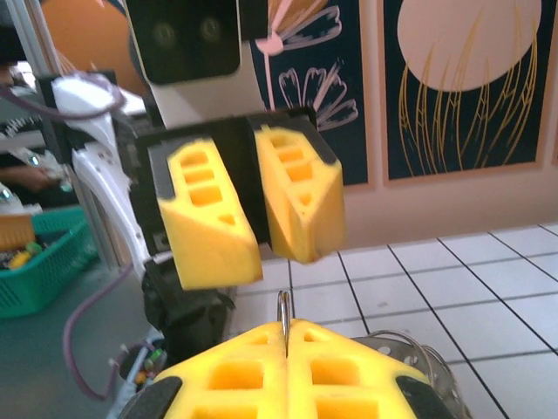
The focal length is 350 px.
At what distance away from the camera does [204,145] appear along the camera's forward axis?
143 mm

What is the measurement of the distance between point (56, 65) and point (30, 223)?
0.329 metres

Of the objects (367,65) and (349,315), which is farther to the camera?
(367,65)

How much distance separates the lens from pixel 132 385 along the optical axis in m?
0.440

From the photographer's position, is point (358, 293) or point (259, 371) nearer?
point (259, 371)

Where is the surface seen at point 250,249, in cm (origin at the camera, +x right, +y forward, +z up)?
(-0.8, 9.9, -1.0)

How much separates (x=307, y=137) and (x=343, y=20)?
0.577 meters

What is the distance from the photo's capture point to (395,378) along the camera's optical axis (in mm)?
62

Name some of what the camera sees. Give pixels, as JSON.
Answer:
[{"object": "pinched ring", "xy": [284, 312]}]

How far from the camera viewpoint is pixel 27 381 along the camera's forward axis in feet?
1.541

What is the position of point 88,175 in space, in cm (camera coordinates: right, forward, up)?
(-24.7, 44.4, 4.9)

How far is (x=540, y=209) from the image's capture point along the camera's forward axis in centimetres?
74.1

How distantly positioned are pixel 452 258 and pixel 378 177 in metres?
0.214

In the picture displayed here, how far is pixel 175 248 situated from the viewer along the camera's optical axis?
11.2 cm

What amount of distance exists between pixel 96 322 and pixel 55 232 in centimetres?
30.9

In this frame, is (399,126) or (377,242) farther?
(377,242)

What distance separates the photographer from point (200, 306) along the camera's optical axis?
416 mm

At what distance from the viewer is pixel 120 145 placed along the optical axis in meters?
0.303
